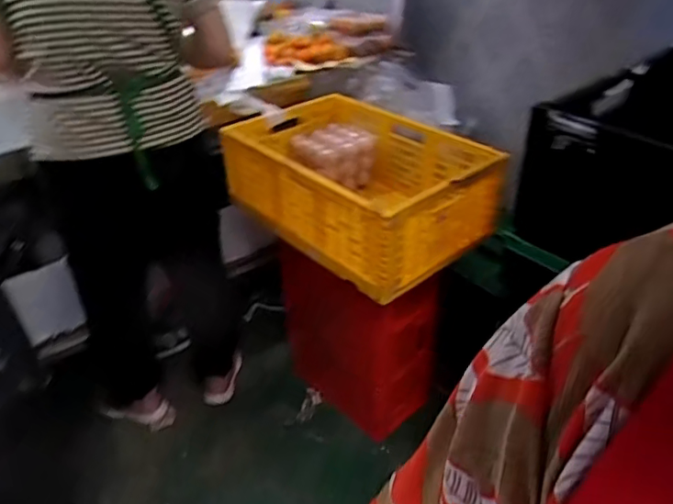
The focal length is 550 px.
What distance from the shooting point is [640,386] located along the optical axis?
0.18 meters

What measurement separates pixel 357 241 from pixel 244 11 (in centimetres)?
105.7

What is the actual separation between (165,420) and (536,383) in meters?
1.61

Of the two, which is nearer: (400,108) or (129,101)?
(129,101)

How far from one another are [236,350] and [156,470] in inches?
18.57

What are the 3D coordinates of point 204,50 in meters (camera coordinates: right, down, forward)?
(-0.304, -0.462, 1.256)

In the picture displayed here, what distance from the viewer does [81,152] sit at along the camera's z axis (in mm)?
1118

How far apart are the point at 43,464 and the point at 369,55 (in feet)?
4.56

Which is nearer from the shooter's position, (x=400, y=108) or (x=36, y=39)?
(x=36, y=39)

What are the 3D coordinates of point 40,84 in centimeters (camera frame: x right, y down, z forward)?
(-56.4, -32.1, 104.0)

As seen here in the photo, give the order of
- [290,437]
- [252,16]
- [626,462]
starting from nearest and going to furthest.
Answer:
[626,462]
[290,437]
[252,16]

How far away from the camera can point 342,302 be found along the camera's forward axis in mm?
1356

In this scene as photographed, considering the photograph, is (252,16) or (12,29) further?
(252,16)

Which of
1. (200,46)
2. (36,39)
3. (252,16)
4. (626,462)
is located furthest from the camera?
(252,16)

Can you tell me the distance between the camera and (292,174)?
1257 mm

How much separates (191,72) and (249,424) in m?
0.97

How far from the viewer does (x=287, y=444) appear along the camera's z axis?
5.162 ft

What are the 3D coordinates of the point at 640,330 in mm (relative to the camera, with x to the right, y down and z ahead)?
(100, 26, 181)

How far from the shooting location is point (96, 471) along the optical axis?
57.88 inches

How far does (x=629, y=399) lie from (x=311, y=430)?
1529 mm

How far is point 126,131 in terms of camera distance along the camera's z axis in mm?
1129

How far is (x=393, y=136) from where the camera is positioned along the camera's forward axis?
1418 millimetres

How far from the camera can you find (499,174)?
1.20 m
